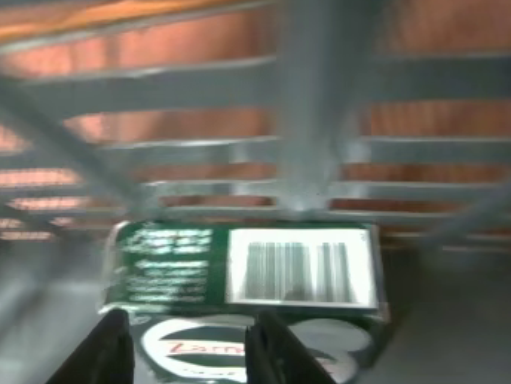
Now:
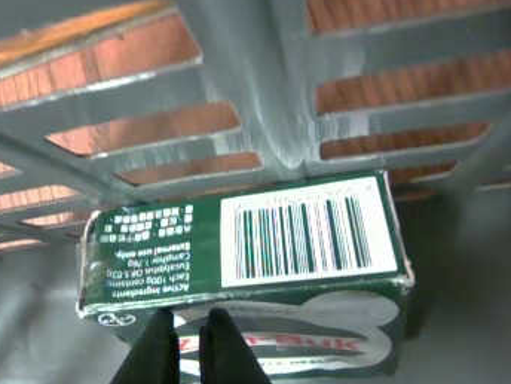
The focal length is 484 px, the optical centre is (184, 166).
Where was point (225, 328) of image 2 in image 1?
on the gripper
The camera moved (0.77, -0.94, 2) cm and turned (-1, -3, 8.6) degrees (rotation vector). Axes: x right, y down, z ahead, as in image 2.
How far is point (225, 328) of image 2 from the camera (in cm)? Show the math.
Same point in image 1: it moves with the camera, so can't triangulate
Depth: about 8.5 cm
